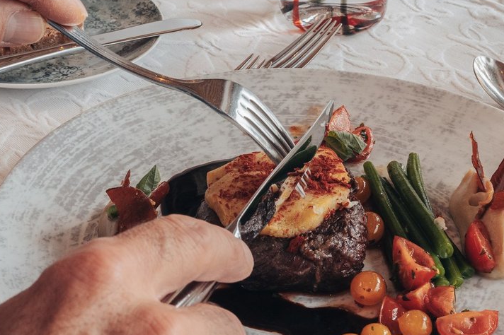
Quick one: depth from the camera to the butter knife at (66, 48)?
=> 775 mm.
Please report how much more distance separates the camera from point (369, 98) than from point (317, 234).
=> 112 mm.
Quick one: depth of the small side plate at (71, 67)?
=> 769 mm.
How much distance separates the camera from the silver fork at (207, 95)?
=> 663 mm.
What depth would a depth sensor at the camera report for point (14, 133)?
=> 726 mm.
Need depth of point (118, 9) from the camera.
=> 834 mm.
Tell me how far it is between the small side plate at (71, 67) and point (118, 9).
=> 79 mm.
